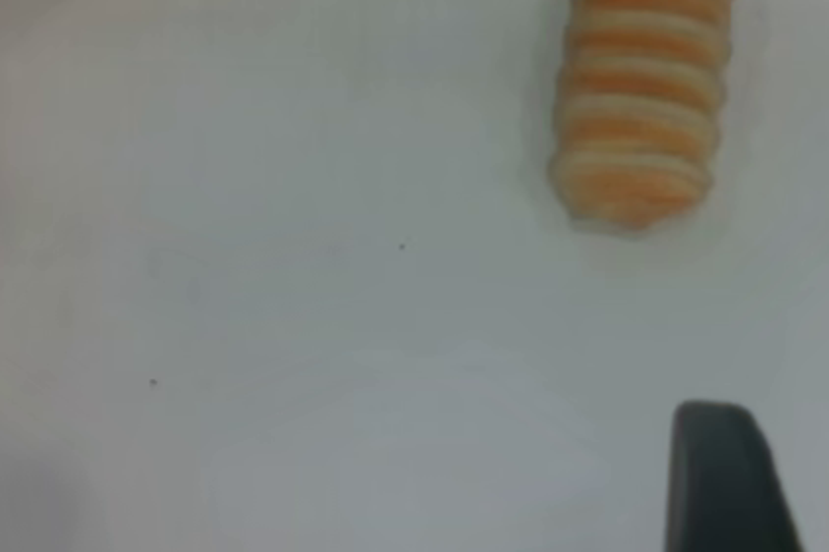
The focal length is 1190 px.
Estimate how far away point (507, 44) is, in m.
0.481
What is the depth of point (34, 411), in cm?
43.2
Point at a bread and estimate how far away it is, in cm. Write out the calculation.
Pixel: (647, 36)
Edges: (567, 38), (726, 60)
Span in the image = sqrt((726 - 567)**2 + (60 - 38)**2) = 161 px
True span ~ 6.0 cm
Distance from the camera = focal length * true span / span in the image = 1190 * 6.0 / 161 = 44.3 cm
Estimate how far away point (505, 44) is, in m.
0.481
